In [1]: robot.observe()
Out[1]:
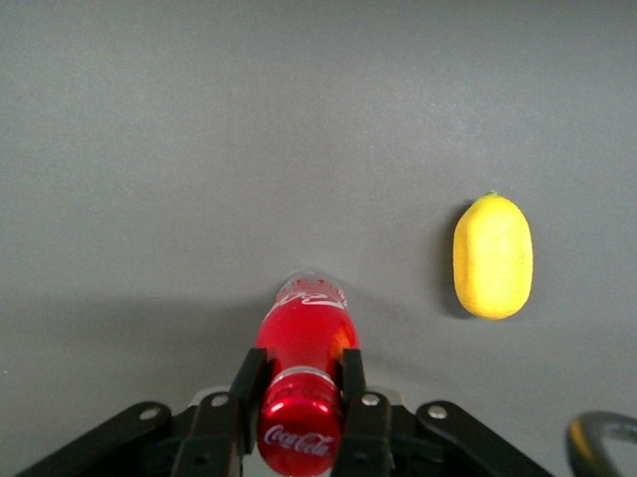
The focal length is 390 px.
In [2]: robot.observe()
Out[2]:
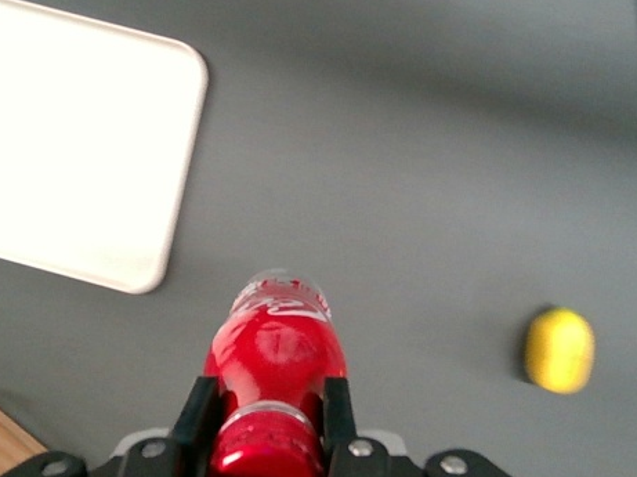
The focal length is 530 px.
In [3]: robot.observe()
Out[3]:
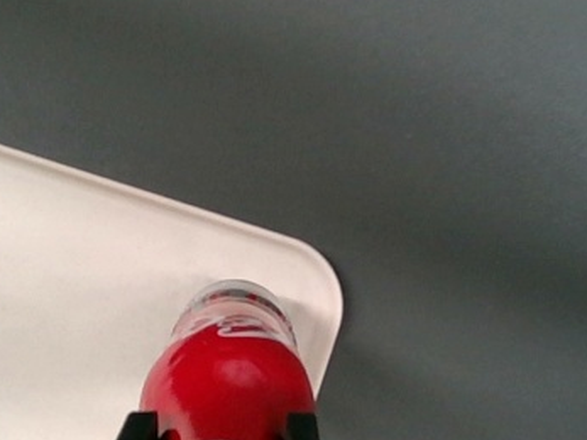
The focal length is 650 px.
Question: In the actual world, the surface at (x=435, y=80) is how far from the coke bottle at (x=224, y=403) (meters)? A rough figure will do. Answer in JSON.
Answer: {"estimate_m": 0.23}

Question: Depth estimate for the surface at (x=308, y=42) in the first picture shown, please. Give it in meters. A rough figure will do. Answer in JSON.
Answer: {"estimate_m": 0.28}

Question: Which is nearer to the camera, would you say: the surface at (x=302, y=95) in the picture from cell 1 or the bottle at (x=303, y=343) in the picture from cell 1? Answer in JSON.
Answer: {"estimate": "bottle at (x=303, y=343) in the picture from cell 1"}

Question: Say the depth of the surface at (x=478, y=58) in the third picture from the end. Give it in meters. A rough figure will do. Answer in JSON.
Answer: {"estimate_m": 0.28}

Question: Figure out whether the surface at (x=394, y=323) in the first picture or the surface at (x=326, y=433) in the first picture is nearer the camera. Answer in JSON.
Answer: {"estimate": "surface at (x=326, y=433) in the first picture"}

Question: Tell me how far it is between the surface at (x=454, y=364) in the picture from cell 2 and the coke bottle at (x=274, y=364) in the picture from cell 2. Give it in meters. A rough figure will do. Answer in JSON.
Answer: {"estimate_m": 0.47}

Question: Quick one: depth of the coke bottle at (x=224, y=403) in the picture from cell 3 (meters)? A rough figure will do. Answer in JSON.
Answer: {"estimate_m": 0.15}

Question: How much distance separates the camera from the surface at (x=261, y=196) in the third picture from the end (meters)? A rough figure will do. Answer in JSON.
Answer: {"estimate_m": 0.29}

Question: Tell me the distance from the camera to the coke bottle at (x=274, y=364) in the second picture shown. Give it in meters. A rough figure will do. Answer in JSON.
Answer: {"estimate_m": 0.15}

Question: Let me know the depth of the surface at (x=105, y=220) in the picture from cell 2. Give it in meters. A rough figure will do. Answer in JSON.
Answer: {"estimate_m": 0.55}

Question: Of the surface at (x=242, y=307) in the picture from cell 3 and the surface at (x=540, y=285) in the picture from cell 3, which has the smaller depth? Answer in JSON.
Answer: {"estimate": "surface at (x=242, y=307) in the picture from cell 3"}

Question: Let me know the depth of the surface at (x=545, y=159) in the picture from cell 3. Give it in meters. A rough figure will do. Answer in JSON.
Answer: {"estimate_m": 0.33}

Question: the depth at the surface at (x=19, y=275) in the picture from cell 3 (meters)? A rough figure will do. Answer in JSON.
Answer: {"estimate_m": 0.32}

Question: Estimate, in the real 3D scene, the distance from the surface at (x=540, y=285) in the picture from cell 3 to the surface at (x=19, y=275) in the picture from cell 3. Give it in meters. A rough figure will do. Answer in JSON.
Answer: {"estimate_m": 0.26}

